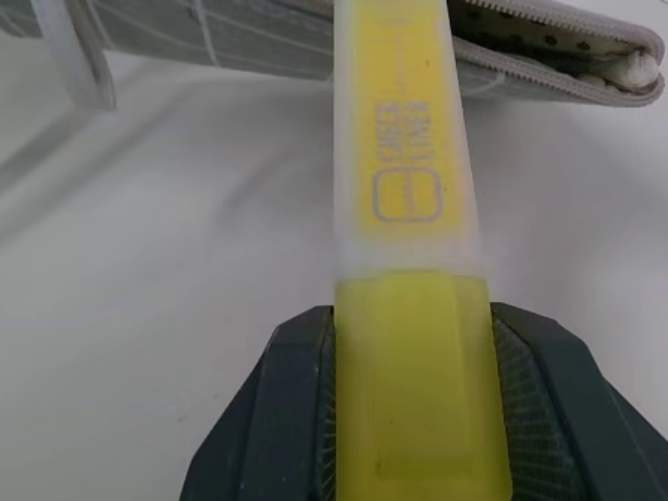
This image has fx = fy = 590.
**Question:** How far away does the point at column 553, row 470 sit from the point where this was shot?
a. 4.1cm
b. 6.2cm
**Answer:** b. 6.2cm

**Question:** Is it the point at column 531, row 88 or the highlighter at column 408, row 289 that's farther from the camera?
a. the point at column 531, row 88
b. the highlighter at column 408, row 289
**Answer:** a. the point at column 531, row 88

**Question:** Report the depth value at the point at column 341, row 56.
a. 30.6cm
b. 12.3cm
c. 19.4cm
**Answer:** b. 12.3cm

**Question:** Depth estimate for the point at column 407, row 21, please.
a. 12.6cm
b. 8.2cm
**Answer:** a. 12.6cm

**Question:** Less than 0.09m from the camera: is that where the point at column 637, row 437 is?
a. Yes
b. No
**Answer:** a. Yes

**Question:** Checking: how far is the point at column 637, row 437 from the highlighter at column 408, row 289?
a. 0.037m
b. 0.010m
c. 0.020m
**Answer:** a. 0.037m

